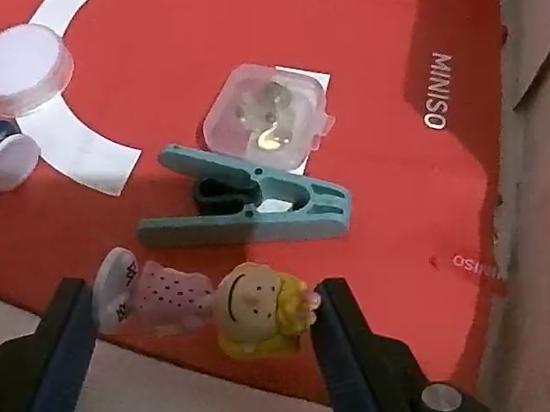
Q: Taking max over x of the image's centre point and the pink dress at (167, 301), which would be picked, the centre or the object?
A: the centre
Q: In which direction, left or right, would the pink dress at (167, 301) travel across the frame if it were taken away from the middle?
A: left
